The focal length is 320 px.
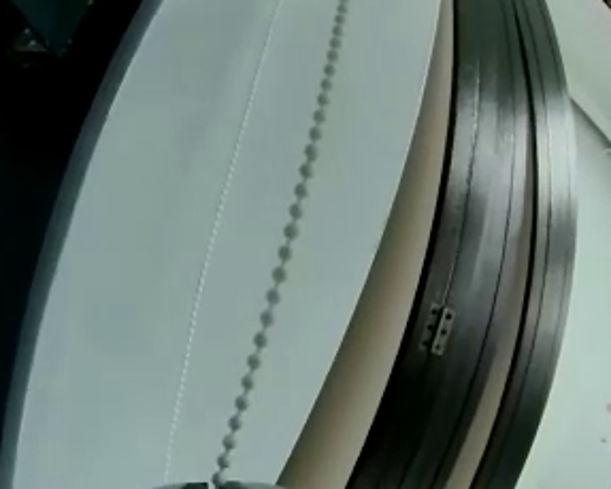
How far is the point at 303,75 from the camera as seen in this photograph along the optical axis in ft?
0.905

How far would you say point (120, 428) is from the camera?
8.00 inches

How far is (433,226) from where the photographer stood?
0.376m

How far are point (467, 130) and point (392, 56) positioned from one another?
15.2 cm

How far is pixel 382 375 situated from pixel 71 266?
32.7 cm

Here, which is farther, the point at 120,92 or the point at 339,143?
the point at 339,143

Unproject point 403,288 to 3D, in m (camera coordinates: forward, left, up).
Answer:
(0.357, -0.107, -0.044)

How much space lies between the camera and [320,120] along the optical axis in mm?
278

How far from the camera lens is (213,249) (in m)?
0.241

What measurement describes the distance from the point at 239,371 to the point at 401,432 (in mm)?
247

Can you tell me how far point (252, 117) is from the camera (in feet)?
0.845

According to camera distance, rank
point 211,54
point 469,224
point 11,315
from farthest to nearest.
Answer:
point 469,224
point 211,54
point 11,315

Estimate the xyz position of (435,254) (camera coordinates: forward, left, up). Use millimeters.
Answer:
(368, -144, -7)

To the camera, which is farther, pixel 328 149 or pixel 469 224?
pixel 469 224

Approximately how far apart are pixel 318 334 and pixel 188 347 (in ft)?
0.363

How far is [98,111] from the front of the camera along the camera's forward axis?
0.708ft

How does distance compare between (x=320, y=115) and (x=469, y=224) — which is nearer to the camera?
(x=320, y=115)

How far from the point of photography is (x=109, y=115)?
218 mm

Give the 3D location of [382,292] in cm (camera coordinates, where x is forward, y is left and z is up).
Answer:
(34.7, -8.2, -4.8)

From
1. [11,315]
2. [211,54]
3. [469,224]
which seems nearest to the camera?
[11,315]

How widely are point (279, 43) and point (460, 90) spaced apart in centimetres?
24.9

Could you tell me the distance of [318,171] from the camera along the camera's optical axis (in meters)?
0.275

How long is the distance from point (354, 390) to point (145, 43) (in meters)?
0.377
